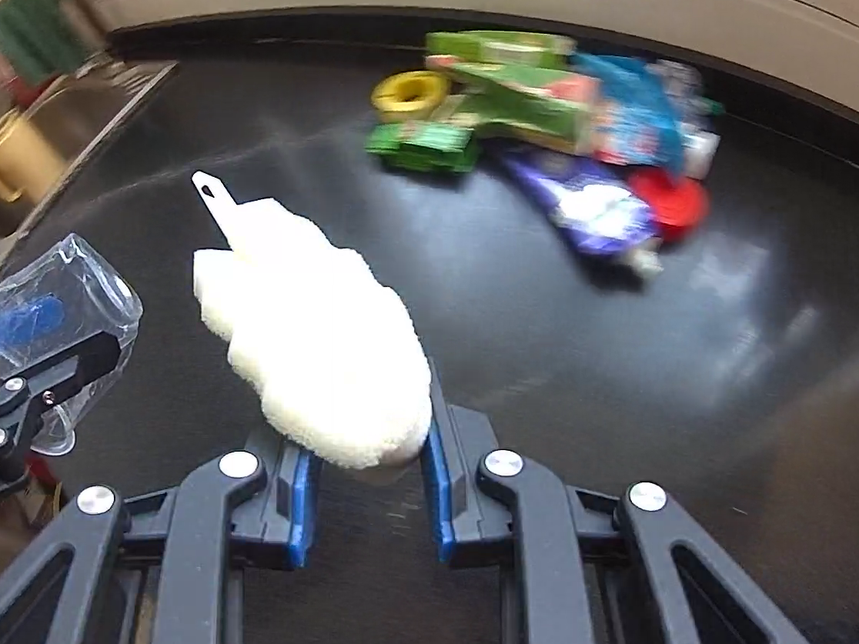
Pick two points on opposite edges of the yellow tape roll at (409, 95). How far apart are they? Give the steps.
Real span ≈ 6.3 cm
Edge pixels: (371, 101), (448, 90)
Span in pixels = √((448 - 371)² + (101 - 90)²) = 78 px
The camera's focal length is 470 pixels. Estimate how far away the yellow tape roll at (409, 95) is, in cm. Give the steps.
Distance from the camera = focal length × real span / span in pixels = 470 × 6.3 / 78 = 38.0 cm
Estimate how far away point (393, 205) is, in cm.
33.0
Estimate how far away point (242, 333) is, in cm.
8.7
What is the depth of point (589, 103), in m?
0.276
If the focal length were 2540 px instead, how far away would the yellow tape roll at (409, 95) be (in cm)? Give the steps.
Distance from the camera = focal length × real span / span in pixels = 2540 × 6.3 / 78 = 205.2 cm
